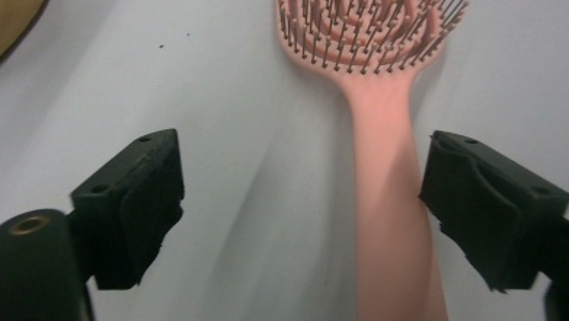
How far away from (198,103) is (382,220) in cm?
9.3

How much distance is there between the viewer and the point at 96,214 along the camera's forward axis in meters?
0.065

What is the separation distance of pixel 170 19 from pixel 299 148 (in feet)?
0.294

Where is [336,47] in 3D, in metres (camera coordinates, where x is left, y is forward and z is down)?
(-0.021, 0.124, -0.045)

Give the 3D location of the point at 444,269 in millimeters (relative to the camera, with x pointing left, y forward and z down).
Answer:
(-62, 122, 42)

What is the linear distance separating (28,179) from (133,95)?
0.059 m

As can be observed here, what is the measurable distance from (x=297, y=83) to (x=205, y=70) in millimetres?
43

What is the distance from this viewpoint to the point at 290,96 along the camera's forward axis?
0.459 feet

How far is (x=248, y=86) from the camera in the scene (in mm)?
142

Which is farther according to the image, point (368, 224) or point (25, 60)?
point (25, 60)

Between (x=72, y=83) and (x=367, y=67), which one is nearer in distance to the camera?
(x=367, y=67)

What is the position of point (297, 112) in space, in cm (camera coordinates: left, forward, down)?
(-0.6, 13.8, -2.1)

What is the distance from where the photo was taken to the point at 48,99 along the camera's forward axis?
0.146 m

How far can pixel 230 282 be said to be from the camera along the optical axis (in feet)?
0.408

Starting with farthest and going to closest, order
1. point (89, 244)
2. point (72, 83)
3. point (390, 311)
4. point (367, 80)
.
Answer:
point (72, 83)
point (367, 80)
point (390, 311)
point (89, 244)

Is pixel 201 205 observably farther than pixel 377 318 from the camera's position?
Yes

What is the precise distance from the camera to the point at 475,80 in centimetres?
13.7

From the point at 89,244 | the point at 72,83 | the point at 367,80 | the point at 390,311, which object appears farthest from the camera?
the point at 72,83

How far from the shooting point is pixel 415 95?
137mm

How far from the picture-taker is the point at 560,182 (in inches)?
4.96

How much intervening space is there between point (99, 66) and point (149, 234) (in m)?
0.109

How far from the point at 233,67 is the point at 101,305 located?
0.114 m

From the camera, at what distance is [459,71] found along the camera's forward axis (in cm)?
13.9
